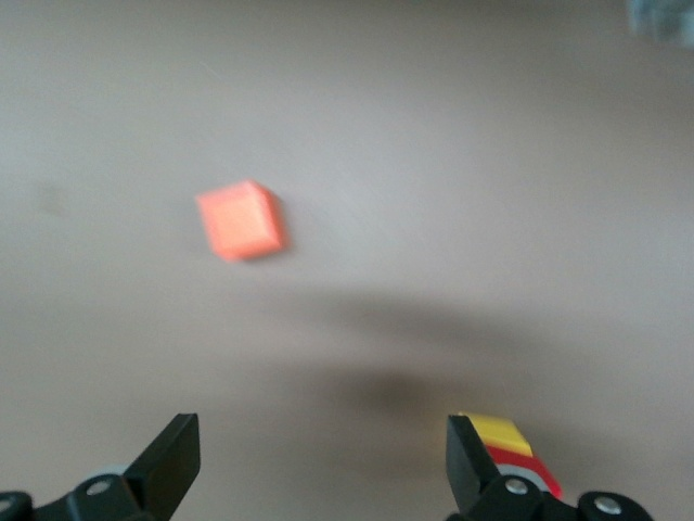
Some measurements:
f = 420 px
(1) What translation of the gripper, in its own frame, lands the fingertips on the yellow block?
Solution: right 0.136 metres, then down 0.095 metres, then forward 0.178 metres
